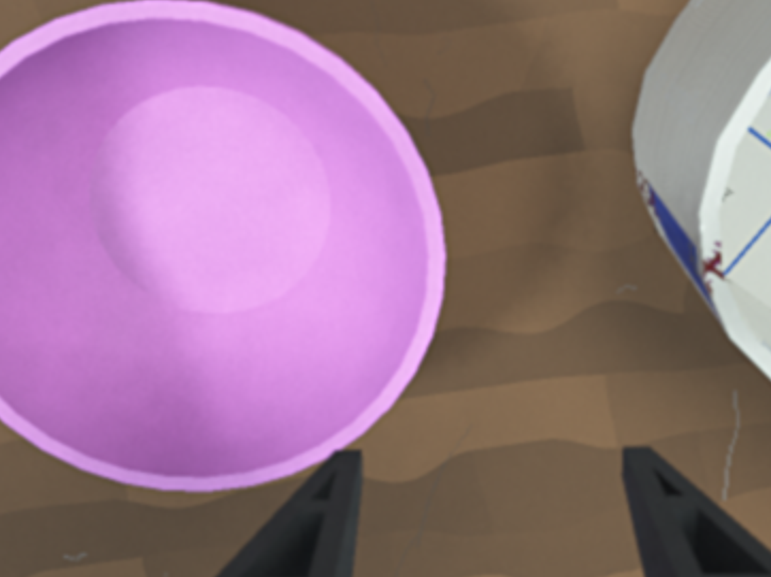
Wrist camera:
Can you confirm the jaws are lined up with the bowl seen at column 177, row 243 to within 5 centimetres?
no

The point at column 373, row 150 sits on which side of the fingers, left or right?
Left, that's it.

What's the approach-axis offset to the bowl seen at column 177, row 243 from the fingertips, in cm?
Estimated 8.2 centimetres.

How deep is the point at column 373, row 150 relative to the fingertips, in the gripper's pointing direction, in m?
That'd be 0.069 metres.

